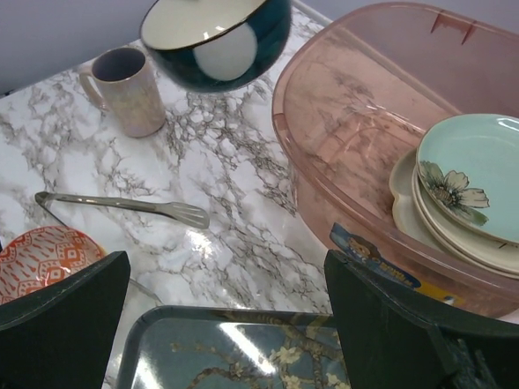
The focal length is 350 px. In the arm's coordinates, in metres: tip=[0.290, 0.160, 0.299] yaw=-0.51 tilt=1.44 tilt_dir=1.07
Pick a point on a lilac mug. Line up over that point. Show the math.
Lilac mug: pixel (124, 91)
Spot straight below the gripper: (250, 367)
Error right in the picture ≈ -0.170 m
Error up in the picture ≈ 0.360 m
Picture right, in the arm's axes = (cos(yaw), sin(yaw)) = (cos(-0.51), sin(-0.51)) = (0.873, -0.488)
Picture up, in the arm's axes = (-sin(yaw), cos(yaw)) = (0.488, 0.873)
Move = error right × picture right + error up × picture up = -0.170 × (0.873, -0.488) + 0.360 × (0.488, 0.873) = (0.027, 0.397) m
Goal = tip + move = (0.290, 0.160) + (0.027, 0.397) = (0.317, 0.557) m
Distance to move = √(0.027² + 0.397²) = 0.398 m
Already lined up (within 0.02 m)? 0.398 ≥ 0.02, so no
